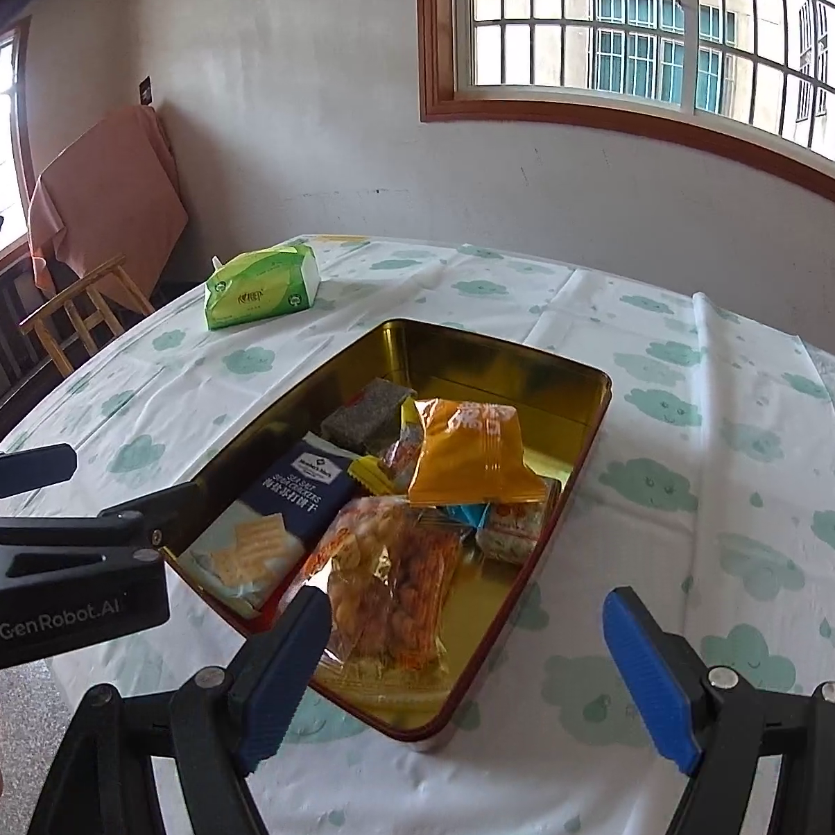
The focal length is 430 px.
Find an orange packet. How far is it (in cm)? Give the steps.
Position in the image: (471, 458)
Opposite edges: (476, 402), (476, 503)
Size in the image = 503 - 402 = 101 px
Actual size ≈ 5.0 cm
Depth = focal length * actual size / size in the image = 430 * 5.0 / 101 = 21.3 cm
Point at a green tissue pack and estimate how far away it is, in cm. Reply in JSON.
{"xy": [266, 283], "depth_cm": 40.8}
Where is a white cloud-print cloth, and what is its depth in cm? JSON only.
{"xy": [794, 518], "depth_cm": 23.4}
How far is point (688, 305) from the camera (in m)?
0.464
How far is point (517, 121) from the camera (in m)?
0.878
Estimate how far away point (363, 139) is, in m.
1.083
